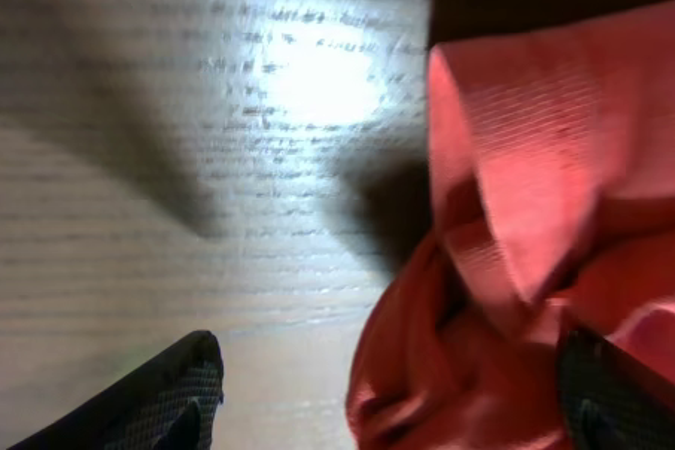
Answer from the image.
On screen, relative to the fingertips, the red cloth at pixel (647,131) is higher.
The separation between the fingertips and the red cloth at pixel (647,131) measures 2.4in.
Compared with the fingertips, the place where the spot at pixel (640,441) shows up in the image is lower.
